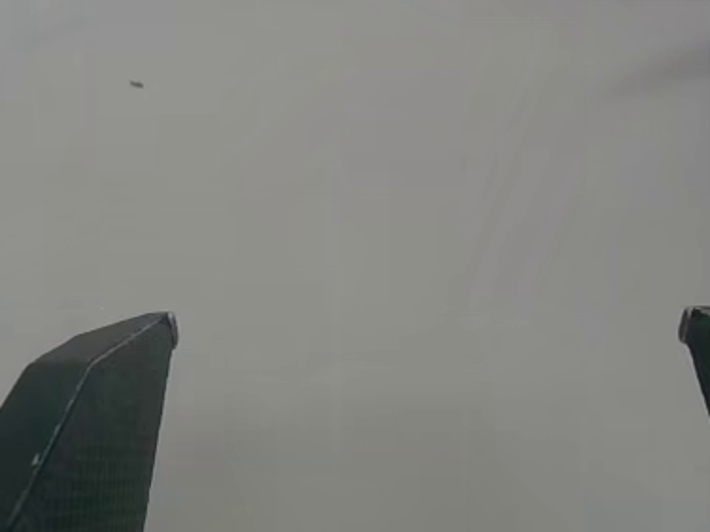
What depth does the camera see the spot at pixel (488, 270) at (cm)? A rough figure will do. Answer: 21 centimetres
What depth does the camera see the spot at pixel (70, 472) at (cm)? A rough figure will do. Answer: 7 centimetres
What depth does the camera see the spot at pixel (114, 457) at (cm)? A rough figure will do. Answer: 8 centimetres
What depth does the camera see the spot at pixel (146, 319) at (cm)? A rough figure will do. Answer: 10 centimetres
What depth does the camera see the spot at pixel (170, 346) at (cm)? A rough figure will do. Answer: 10 centimetres
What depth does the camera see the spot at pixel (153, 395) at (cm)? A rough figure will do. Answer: 9 centimetres
